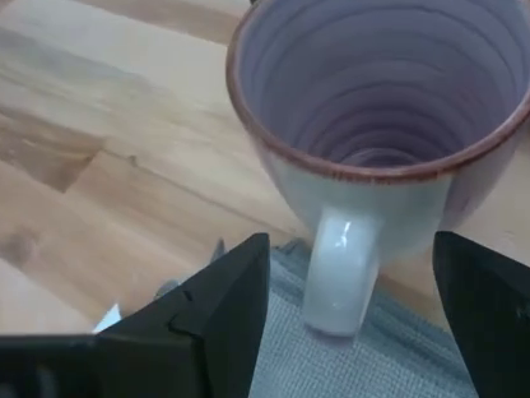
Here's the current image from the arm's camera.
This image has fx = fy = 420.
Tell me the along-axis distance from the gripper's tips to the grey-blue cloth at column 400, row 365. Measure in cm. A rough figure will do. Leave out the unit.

2

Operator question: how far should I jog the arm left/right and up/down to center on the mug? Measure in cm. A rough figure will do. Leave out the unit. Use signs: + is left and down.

(-2, -4)

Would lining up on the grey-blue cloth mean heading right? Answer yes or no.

Yes

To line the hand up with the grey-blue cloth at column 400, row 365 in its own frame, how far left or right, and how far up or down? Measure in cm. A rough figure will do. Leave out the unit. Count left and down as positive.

(-2, 6)

